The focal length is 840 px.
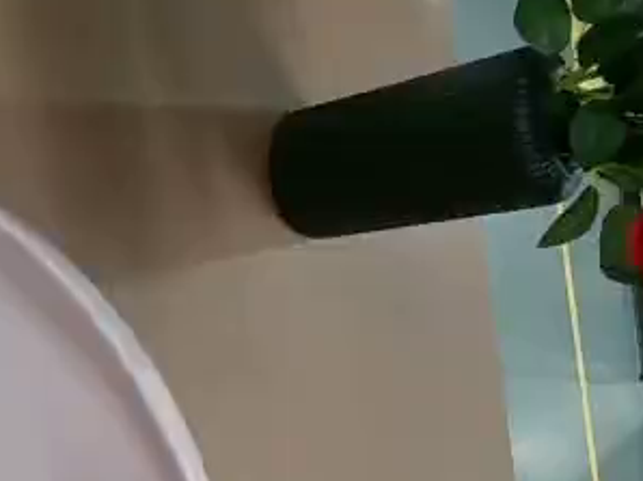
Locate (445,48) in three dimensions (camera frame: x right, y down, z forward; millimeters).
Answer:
(118, -183, 825)

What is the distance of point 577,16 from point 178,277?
0.908ft

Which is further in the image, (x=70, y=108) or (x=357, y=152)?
(x=357, y=152)

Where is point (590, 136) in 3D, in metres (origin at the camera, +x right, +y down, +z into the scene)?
(0.151, -0.058, 0.487)

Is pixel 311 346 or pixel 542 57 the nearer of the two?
pixel 542 57

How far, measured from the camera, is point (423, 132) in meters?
0.518

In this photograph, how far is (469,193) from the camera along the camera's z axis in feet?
1.683

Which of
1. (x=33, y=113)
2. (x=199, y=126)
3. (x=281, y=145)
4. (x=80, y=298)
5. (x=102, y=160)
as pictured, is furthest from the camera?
(x=281, y=145)

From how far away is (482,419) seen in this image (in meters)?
0.806

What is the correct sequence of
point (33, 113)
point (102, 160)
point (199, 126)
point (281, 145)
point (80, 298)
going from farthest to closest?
point (281, 145) → point (199, 126) → point (102, 160) → point (33, 113) → point (80, 298)

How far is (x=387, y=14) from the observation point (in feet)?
2.446

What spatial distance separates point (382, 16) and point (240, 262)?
295 millimetres

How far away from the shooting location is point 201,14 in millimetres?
555

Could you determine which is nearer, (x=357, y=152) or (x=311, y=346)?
(x=357, y=152)

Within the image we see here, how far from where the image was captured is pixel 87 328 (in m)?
0.146

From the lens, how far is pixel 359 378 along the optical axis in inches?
25.58

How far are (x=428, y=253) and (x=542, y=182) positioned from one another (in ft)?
0.888

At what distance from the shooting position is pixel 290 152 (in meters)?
0.581

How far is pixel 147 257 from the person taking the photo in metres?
0.492

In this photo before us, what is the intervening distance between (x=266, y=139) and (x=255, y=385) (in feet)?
0.565

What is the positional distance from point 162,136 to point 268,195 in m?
0.100

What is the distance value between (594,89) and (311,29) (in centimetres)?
23.8

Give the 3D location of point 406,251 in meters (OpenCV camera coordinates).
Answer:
(0.072, 0.010, 0.726)
